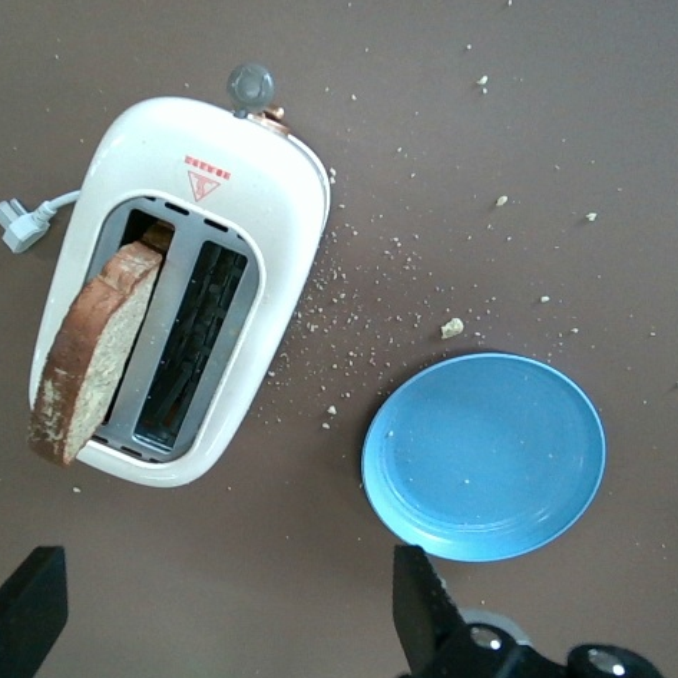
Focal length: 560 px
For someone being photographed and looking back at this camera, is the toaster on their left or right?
Right.
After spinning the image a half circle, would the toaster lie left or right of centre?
Right.
